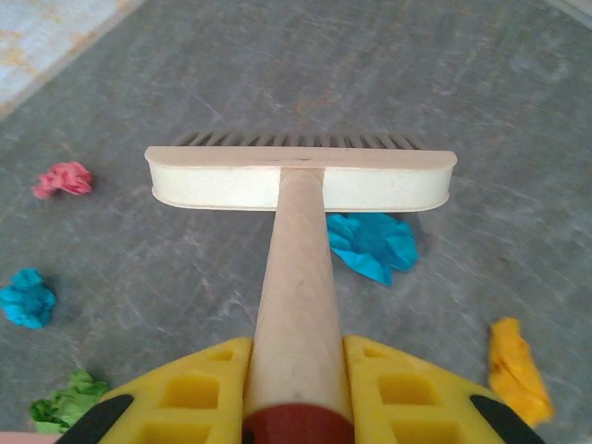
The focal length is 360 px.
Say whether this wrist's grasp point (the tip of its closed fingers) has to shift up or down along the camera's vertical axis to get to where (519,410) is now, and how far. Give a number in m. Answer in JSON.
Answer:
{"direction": "down", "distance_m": 0.072}

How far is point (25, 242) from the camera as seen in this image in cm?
37.1

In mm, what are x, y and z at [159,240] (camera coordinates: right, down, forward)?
(-127, 20, 327)

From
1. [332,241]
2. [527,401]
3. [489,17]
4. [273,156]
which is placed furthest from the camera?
[489,17]

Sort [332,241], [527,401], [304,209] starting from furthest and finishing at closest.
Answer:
[332,241], [527,401], [304,209]

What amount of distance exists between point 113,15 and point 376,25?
12.92 inches

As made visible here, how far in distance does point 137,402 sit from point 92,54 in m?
0.48

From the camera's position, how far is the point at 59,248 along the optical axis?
0.36 m

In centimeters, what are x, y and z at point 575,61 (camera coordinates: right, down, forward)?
(20.8, -11.9, 27.0)

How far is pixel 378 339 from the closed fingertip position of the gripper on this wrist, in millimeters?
177

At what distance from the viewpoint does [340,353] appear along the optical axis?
3.25 inches

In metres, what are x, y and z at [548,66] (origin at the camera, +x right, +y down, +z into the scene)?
(0.191, -0.117, 0.275)

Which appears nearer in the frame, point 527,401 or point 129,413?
point 129,413

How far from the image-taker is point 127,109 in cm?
38.5

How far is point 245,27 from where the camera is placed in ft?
1.22

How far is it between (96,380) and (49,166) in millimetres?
237

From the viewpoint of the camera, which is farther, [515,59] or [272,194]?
[515,59]

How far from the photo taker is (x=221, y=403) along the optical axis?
6.5 centimetres

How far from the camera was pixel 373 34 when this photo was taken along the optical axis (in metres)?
0.33

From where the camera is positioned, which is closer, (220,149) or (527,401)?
(220,149)

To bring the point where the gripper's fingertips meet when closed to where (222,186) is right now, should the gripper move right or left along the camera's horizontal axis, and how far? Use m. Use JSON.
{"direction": "left", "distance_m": 0.037}

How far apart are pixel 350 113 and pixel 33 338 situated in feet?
1.17

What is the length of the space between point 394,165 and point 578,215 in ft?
0.53

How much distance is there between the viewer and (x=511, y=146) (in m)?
0.27

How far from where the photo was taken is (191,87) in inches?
14.52

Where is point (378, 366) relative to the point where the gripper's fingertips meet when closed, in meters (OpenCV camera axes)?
(0.016, -0.004, -0.017)
